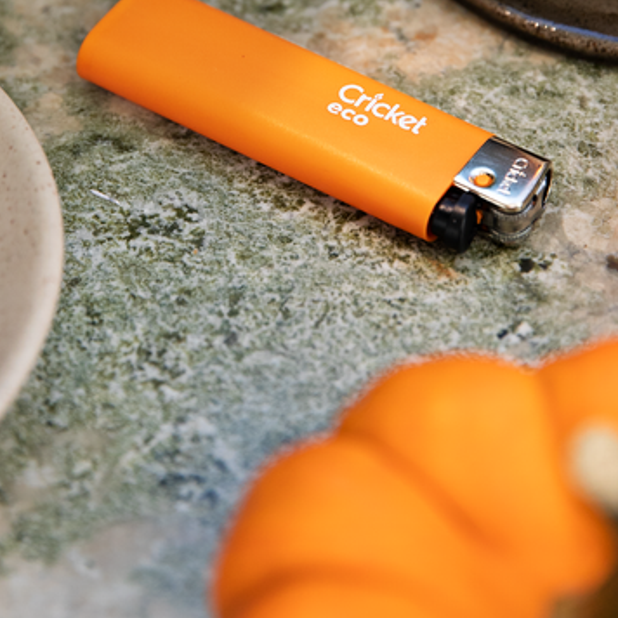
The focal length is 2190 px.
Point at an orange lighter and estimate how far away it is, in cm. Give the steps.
Position in the image: (315, 118)
Opposite edges: (96, 25), (537, 216)
Size in pixels = √((537 − 96)² + (216 − 25)²) = 481 px
Physical size ≈ 8.1 cm
Depth = focal length × physical size ÷ size in pixels = 2190 × 8.1 ÷ 481 = 36.9 cm
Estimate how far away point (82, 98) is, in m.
0.394
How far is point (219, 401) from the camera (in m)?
0.345
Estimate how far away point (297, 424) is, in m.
0.341
